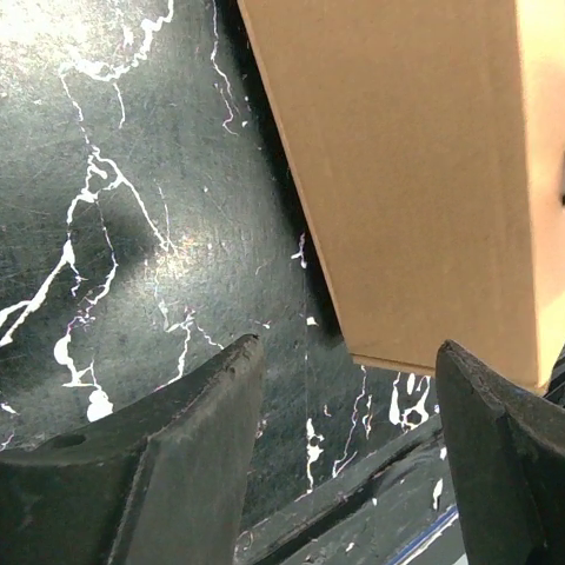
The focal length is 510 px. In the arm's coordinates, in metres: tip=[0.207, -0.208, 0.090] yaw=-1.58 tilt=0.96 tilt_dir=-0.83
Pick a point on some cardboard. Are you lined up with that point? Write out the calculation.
Cardboard: at (418, 85)
Going straight down, the gripper lands at: (210, 294)
Error right in the picture ≈ 0.040 m
Error up in the picture ≈ 0.075 m
Picture right, in the arm's axes = (cos(yaw), sin(yaw)) = (cos(-1.58), sin(-1.58)) = (-0.009, -1.000)
Picture up, in the arm's axes = (-sin(yaw), cos(yaw)) = (1.000, -0.009)
Move = error right × picture right + error up × picture up = 0.040 × (-0.009, -1.000) + 0.075 × (1.000, -0.009) = (0.075, -0.041) m
New position = tip + move = (0.207, -0.208) + (0.075, -0.041) = (0.282, -0.249) m
Length of the move = √(0.075² + (-0.041)²) = 0.085 m
Lined up (within 0.02 m)? 0.085 ≥ 0.02, so no
